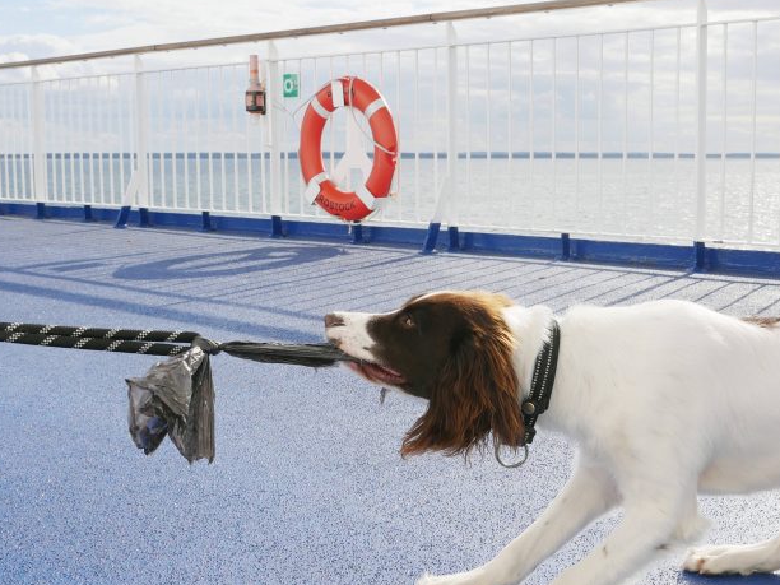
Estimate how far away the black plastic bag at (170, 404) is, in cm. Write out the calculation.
Edges: (192, 346), (192, 463)
Actual size ~ 15.3 cm
Size in pixels = 463 - 346 = 117 px
Focal length ~ 1000 px
Distance = focal length * actual size / size in pixels = 1000 * 15.3 / 117 = 130.8 cm
